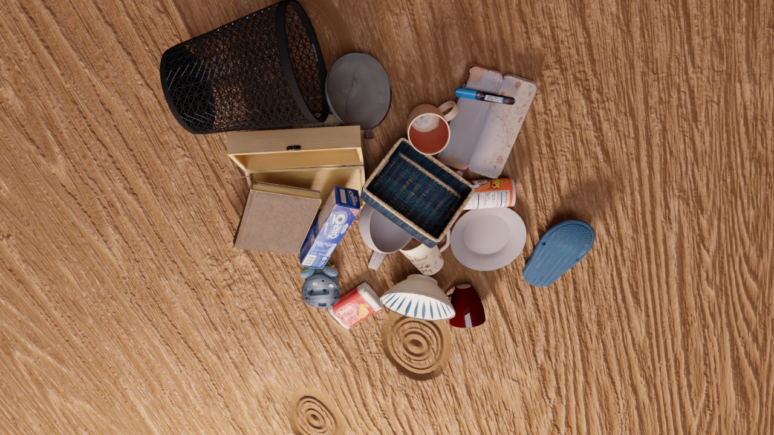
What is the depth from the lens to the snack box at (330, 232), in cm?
119.0
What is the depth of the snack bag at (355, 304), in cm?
134.6
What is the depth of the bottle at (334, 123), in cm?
112.5
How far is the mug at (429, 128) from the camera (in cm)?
109.9
